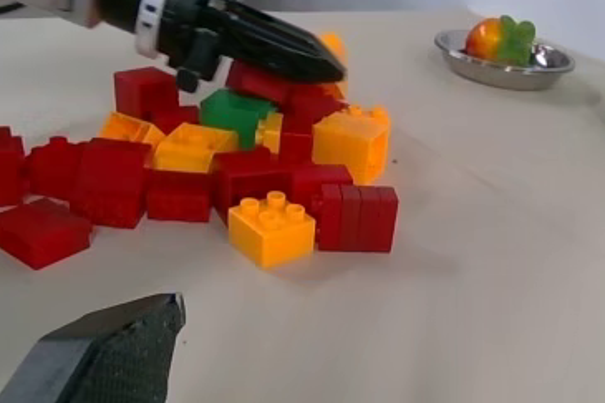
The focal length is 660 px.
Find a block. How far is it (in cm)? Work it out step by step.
Position in the image: (272, 229)
Endpoints: (230, 239), (312, 219)
Size in pixels = √((312 − 230)² + (239 − 219)²) = 84 px
Actual size ≈ 4.2 cm
Distance = focal length × actual size / size in pixels = 660 × 4.2 / 84 = 33.0 cm
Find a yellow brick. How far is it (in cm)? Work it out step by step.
Position in the image: (348, 138)
Endpoints: (314, 148), (388, 148)
Size in pixels = 388 − 314 = 74 px
Actual size ≈ 4.8 cm
Distance = focal length × actual size / size in pixels = 660 × 4.8 / 74 = 42.8 cm
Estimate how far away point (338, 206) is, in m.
0.327
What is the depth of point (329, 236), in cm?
33.5
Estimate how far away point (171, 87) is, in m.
0.433
